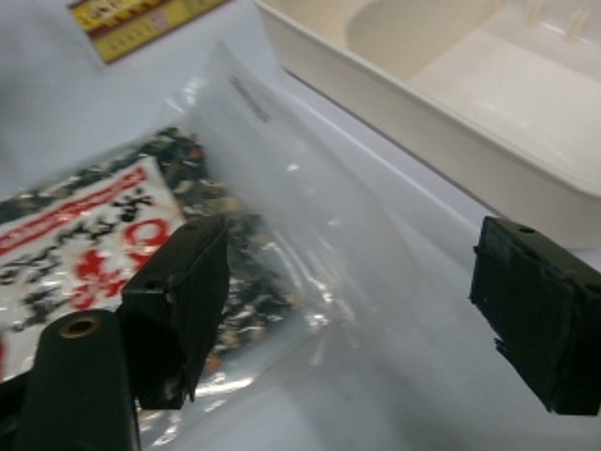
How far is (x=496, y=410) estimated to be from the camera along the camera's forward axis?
0.477 ft

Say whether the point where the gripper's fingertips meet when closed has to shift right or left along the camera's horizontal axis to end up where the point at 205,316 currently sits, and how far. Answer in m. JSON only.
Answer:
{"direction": "left", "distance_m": 0.030}

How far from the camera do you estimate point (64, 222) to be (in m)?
0.197

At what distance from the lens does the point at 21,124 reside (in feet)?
0.933

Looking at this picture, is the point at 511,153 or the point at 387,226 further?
the point at 387,226

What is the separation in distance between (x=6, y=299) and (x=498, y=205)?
216mm

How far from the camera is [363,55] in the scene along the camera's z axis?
20.0cm

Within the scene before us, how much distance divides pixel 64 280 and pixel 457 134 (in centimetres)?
17.4

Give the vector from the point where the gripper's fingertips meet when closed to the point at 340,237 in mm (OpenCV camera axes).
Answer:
(8, -1, 82)

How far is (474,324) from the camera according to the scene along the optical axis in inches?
6.40

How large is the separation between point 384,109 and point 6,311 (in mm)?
188

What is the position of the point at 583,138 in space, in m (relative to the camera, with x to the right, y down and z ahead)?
(0.140, -0.043, 0.197)

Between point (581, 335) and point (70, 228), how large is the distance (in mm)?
201

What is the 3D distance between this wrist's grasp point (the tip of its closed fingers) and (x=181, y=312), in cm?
5.5

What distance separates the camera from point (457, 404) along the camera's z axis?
14.9cm

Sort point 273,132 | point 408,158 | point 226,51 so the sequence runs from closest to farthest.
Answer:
point 408,158, point 273,132, point 226,51

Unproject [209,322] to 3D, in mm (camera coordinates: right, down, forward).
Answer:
(-18, 19, 82)

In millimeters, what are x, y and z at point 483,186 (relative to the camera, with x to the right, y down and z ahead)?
(80, -17, 175)

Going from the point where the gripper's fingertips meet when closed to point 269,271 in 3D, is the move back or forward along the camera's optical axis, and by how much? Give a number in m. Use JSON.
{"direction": "forward", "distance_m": 0.061}

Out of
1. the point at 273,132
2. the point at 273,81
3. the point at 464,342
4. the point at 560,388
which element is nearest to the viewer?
the point at 560,388

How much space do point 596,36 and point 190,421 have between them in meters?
0.280

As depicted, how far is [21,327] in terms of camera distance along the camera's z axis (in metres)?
0.167

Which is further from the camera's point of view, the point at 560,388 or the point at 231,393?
the point at 231,393

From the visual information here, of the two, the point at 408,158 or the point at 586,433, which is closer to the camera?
the point at 586,433

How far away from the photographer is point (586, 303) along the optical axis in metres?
0.069

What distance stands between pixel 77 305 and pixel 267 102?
154 mm

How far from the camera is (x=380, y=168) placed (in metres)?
0.211
